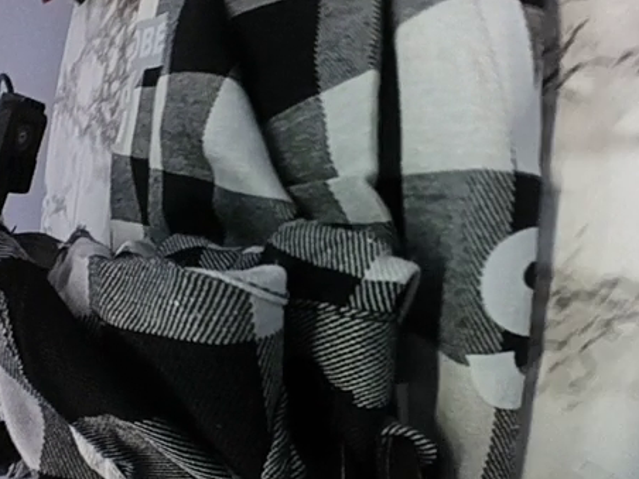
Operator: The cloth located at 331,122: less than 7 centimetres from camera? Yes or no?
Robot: No
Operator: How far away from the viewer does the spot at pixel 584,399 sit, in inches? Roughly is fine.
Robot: 3 inches
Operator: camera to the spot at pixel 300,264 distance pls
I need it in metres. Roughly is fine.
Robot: 0.10 metres
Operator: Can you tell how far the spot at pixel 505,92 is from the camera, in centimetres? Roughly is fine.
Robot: 8 centimetres
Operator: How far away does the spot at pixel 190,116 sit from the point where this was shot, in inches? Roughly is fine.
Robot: 6 inches
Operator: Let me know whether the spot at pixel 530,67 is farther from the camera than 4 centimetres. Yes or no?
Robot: Yes
